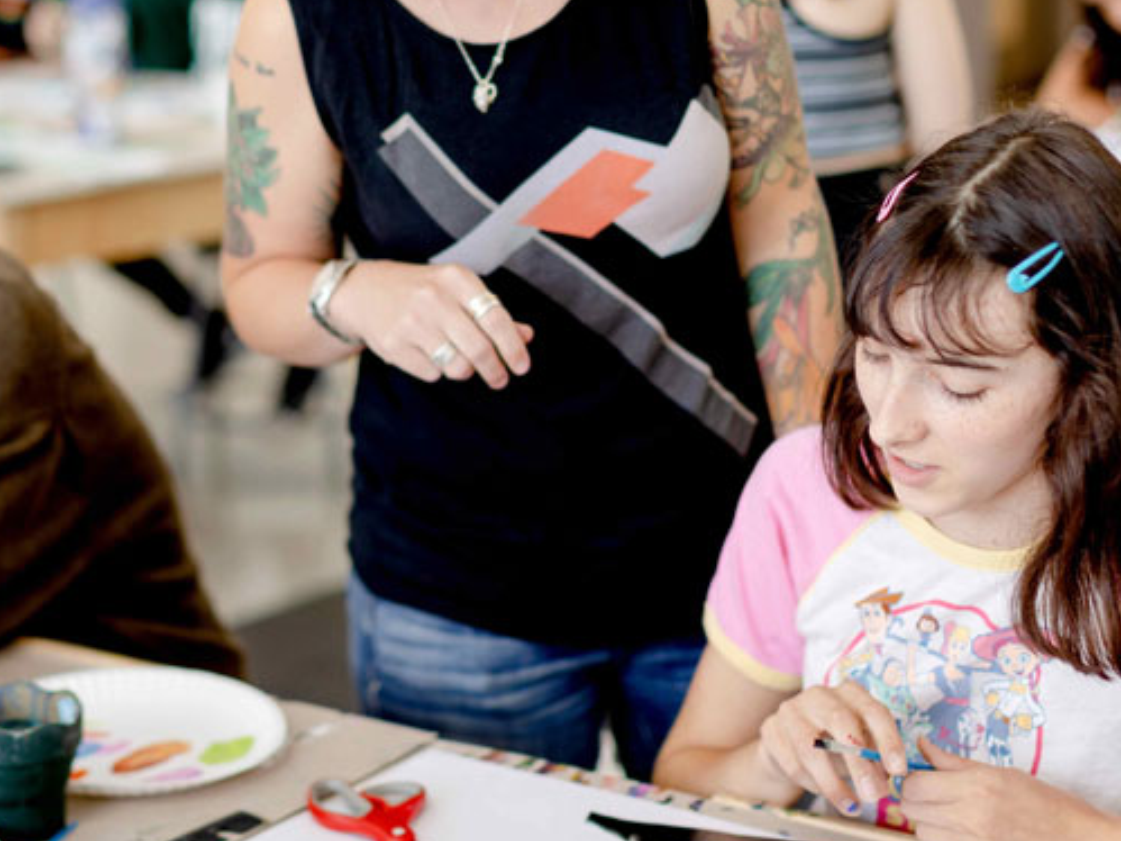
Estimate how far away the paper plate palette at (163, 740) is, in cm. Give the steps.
Endpoints: (75, 753), (288, 730)
Real span ~ 15.1 cm
Span in pixels = sqrt((288 - 75)**2 + (753 - 730)**2) = 214 px
Focal length ~ 2180 px
Distance = focal length * real span / span in pixels = 2180 * 15.1 / 214 = 153.8 cm
